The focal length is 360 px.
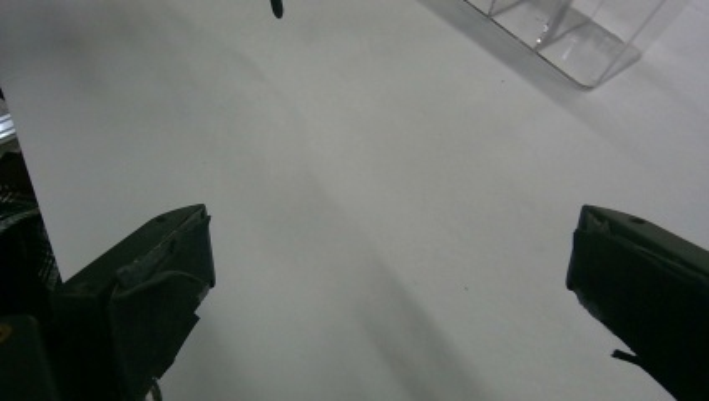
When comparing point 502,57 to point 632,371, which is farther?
point 502,57

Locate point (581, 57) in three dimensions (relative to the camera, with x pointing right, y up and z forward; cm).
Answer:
(13.7, 8.6, 21.8)

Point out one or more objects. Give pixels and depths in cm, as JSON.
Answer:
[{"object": "organizer", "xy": [577, 32], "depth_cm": 21.6}]

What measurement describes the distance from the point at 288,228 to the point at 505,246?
10.5cm

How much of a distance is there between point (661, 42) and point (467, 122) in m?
0.16

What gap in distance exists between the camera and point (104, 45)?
239 millimetres

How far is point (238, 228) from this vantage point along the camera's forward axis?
179mm

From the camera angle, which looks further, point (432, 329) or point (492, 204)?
point (492, 204)

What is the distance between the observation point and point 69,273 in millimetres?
168

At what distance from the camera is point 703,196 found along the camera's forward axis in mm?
187

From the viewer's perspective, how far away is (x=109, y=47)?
0.783 feet

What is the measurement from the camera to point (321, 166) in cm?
19.6

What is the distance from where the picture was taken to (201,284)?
0.260ft

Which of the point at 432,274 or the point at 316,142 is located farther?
the point at 316,142

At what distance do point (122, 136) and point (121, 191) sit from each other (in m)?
0.04

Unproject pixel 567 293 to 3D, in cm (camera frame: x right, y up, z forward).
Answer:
(9.7, -4.2, 16.3)

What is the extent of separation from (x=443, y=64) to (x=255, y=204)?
148mm

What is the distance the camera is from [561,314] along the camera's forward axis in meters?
0.16
